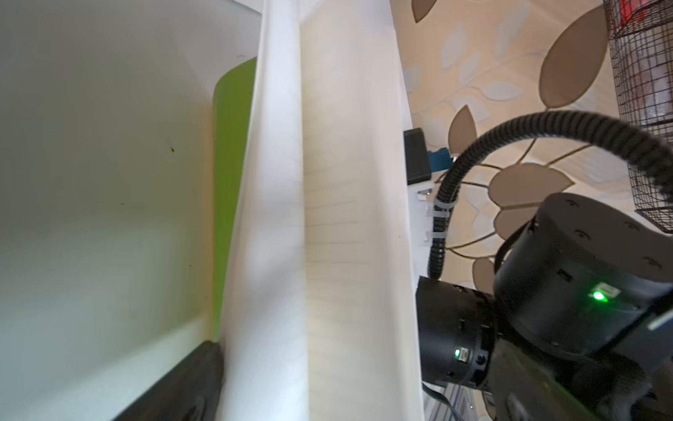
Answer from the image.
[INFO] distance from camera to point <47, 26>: 14.8 cm
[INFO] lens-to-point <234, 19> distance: 23.4 cm
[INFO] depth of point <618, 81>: 35.6 cm
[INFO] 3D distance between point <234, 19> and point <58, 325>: 22.4 cm
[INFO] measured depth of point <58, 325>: 14.3 cm
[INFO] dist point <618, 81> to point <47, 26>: 58.8 cm
